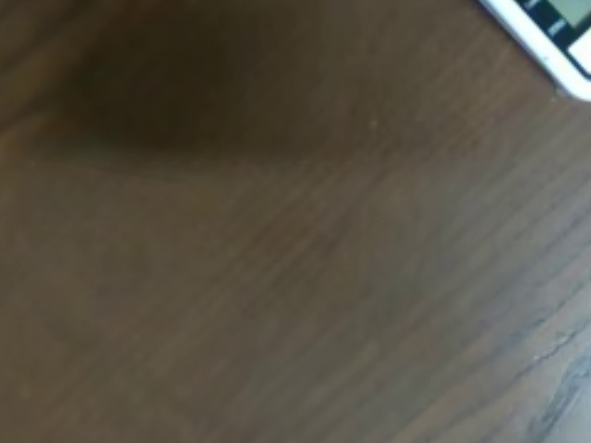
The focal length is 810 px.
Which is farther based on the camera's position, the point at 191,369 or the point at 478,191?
the point at 191,369

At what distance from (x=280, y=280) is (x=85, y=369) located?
7.4cm

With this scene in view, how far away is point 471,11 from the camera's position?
0.251 m

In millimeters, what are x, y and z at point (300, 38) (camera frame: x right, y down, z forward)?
(2, -61, 262)

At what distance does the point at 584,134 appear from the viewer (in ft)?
0.809

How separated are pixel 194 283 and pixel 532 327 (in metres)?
0.111

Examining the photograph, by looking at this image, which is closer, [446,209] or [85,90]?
[446,209]

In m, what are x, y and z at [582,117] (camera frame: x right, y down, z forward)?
(0.091, -0.033, 0.246)

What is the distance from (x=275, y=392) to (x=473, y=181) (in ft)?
0.308

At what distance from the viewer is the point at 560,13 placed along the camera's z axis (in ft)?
0.750

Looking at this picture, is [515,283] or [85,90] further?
[85,90]

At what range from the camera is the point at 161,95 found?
0.272 meters

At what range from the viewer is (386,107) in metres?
0.258

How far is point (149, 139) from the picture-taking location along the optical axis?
27.4 cm

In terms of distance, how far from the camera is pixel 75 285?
0.281 m

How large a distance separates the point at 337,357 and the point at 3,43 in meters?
0.157

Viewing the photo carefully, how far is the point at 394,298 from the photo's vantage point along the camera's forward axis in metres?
0.261

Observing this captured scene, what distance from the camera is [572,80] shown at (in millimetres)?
232

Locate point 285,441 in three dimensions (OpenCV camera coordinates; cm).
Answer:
(-0.2, 7.1, 27.1)

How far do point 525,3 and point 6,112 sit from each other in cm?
17.8

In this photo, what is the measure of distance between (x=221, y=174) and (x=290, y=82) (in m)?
0.038
